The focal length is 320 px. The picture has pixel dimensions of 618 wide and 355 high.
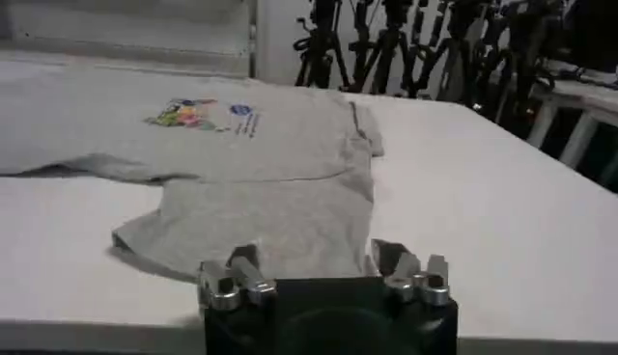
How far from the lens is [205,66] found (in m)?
1.081

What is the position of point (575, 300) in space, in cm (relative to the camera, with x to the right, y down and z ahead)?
(18.2, 8.1, 21.9)

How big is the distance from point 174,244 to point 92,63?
104.4 cm

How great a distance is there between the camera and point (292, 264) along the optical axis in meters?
0.218

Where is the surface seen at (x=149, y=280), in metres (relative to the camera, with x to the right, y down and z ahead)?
(-0.100, 0.059, 0.194)

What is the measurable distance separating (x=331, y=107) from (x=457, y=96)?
937 millimetres

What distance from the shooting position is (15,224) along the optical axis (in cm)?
22.5

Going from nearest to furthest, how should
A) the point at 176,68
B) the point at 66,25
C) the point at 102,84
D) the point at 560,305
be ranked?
1. the point at 560,305
2. the point at 102,84
3. the point at 176,68
4. the point at 66,25

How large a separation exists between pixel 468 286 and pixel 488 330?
3.6cm

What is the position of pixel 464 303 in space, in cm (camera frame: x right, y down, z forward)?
(9.9, 7.8, 20.6)

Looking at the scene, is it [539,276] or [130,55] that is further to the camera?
[130,55]

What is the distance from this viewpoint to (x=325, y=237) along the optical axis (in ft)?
0.806

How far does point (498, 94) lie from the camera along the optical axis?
4.229 feet

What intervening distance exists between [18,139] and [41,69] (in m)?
0.362

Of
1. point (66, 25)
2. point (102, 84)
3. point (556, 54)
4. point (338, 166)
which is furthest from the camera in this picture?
point (556, 54)

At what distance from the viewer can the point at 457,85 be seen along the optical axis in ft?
4.180

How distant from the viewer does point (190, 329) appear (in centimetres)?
17.0

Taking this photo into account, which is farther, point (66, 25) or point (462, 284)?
point (66, 25)

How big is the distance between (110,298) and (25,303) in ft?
0.135

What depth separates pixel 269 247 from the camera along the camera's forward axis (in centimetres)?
23.1

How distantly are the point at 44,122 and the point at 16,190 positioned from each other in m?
0.167

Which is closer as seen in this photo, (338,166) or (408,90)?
(338,166)

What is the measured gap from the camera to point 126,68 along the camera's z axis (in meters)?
0.969
